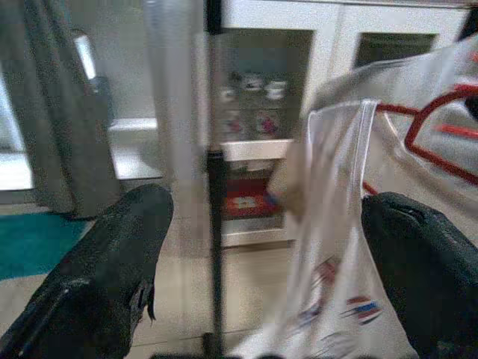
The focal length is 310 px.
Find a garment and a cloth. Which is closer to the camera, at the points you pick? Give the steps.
Garment: pixel (426, 259), depth ≈ 7.1 cm
Cloth: pixel (60, 115), depth ≈ 91.7 cm
Comparison: 7.1 < 91.7
Answer: garment
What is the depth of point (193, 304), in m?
0.92
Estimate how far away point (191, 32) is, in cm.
76.9
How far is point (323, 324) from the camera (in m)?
0.43
